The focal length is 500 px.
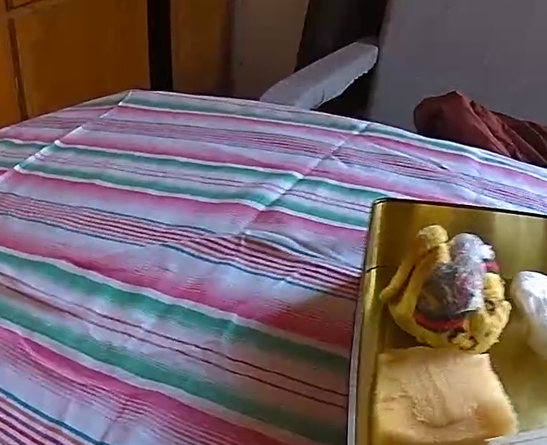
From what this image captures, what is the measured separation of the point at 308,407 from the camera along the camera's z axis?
0.228m

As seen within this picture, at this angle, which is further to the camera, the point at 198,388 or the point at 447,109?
the point at 447,109

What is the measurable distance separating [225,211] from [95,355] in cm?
15.9

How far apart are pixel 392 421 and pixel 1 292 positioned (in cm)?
28.8

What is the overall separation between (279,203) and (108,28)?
2.531 feet

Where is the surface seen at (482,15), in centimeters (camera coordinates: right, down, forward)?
(37.6, -43.6, 87.4)

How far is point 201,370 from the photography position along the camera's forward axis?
9.89 inches

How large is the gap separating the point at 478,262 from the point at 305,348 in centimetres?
10.3

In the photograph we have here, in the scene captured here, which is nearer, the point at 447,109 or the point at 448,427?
the point at 448,427

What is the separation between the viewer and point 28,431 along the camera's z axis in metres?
0.220

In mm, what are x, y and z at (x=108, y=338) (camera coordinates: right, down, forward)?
(-98, 61, 277)

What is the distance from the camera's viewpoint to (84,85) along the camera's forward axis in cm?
92.8

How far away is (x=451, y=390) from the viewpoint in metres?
0.184

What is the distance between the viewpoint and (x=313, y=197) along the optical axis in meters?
0.399

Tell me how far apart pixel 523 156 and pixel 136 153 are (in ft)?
1.409

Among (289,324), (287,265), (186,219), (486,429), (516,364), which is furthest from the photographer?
(186,219)

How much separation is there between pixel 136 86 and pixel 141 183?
2.375ft

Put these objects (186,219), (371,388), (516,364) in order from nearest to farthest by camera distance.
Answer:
(371,388), (516,364), (186,219)

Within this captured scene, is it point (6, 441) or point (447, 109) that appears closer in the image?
point (6, 441)

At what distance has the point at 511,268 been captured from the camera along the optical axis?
0.296 m

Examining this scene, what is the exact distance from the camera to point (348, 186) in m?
0.414

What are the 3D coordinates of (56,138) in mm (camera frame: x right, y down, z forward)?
(-268, -117, 574)

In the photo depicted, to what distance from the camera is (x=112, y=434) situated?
21.7 cm
